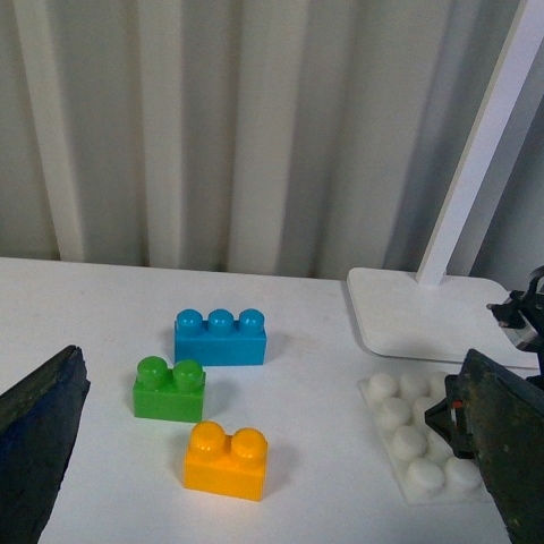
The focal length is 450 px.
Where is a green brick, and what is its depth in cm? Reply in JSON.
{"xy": [168, 391], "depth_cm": 40.6}
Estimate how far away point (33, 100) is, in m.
0.574
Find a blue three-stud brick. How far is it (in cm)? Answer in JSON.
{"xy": [221, 338], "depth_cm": 47.1}
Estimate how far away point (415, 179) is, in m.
0.628
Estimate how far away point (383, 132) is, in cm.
57.9
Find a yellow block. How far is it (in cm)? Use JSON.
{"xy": [228, 458], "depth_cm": 35.3}
